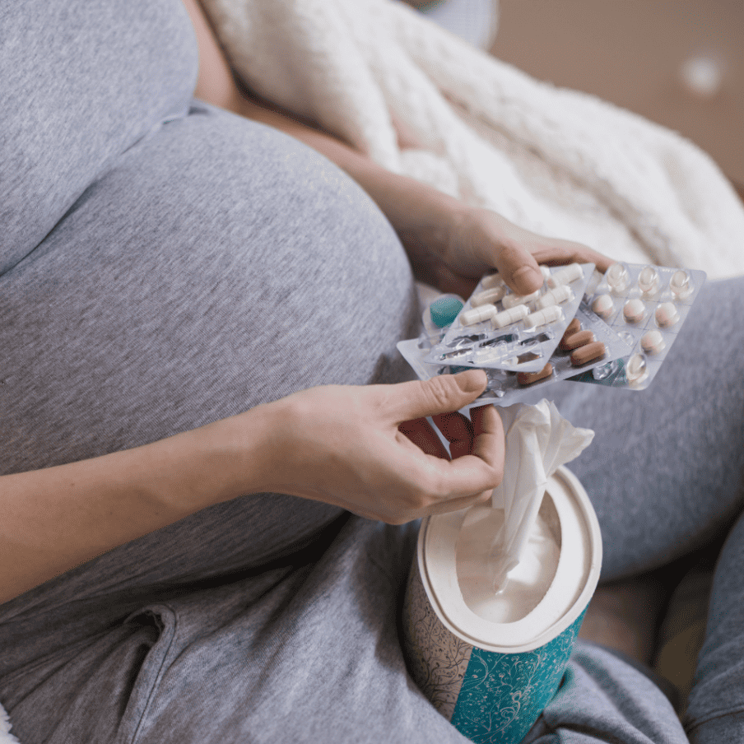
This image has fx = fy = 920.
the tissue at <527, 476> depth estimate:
48cm.
